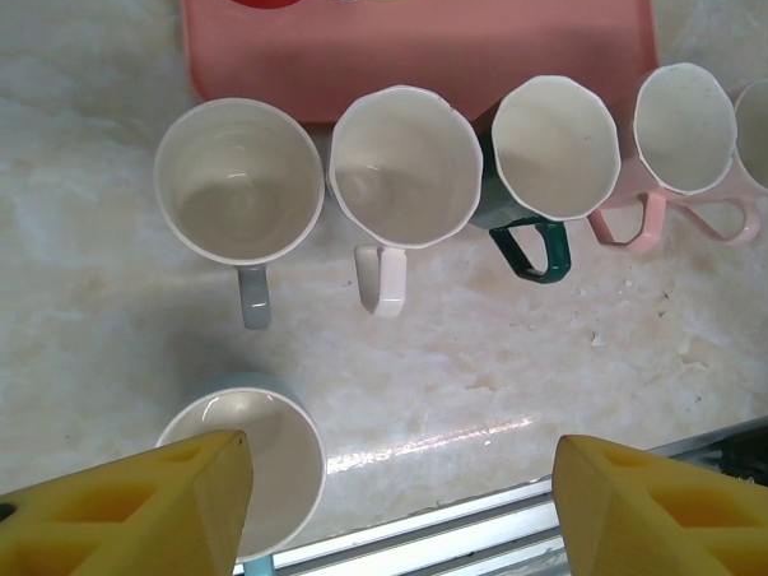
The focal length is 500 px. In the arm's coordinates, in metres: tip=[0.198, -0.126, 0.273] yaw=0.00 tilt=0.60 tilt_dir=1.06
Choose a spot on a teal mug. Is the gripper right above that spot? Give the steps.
Teal mug: at (550, 148)
Going straight down, the gripper lands at: (279, 346)
Error right in the image ≈ 0.158 m
Error up in the image ≈ 0.129 m
Image right, in the arm's axes = (cos(yaw), sin(yaw)) = (cos(0.00), sin(0.00)) = (1.000, 0.000)
Image up, in the arm's axes = (-sin(yaw), cos(yaw)) = (0.000, 1.000)
Move = error right * image right + error up * image up = 0.158 * (1.000, 0.000) + 0.129 * (0.000, 1.000) = (0.158, 0.129) m
Target = tip + move = (0.198, -0.126) + (0.158, 0.129) = (0.356, 0.003) m
Length of the move = sqrt(0.158^2 + 0.129^2) = 0.204 m
Lined up (within 0.02 m)? 0.204 >= 0.02, so no
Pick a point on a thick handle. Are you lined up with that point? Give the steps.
Thick handle: at (553, 231)
Going straight down, the gripper lands at: (279, 346)
Error right in the image ≈ 0.146 m
Error up in the image ≈ 0.073 m
Image right, in the arm's axes = (cos(yaw), sin(yaw)) = (cos(0.00), sin(0.00)) = (1.000, 0.000)
Image up, in the arm's axes = (-sin(yaw), cos(yaw)) = (0.000, 1.000)
Move = error right * image right + error up * image up = 0.146 * (1.000, 0.000) + 0.073 * (0.000, 1.000) = (0.146, 0.073) m
Target = tip + move = (0.198, -0.126) + (0.146, 0.073) = (0.344, -0.053) m
Length of the move = sqrt(0.146^2 + 0.073^2) = 0.163 m
Lined up (within 0.02 m)? 0.163 >= 0.02, so no
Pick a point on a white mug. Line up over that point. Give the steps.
White mug: at (405, 161)
Going straight down, the gripper lands at: (279, 346)
Error right in the image ≈ 0.074 m
Error up in the image ≈ 0.124 m
Image right, in the arm's axes = (cos(yaw), sin(yaw)) = (cos(0.00), sin(0.00)) = (1.000, 0.000)
Image up, in the arm's axes = (-sin(yaw), cos(yaw)) = (0.000, 1.000)
Move = error right * image right + error up * image up = 0.074 * (1.000, 0.000) + 0.124 * (0.000, 1.000) = (0.074, 0.124) m
Target = tip + move = (0.198, -0.126) + (0.074, 0.124) = (0.272, -0.002) m
Length of the move = sqrt(0.074^2 + 0.124^2) = 0.144 m
Lined up to begin with (within 0.02 m)? 0.144 >= 0.02, so no
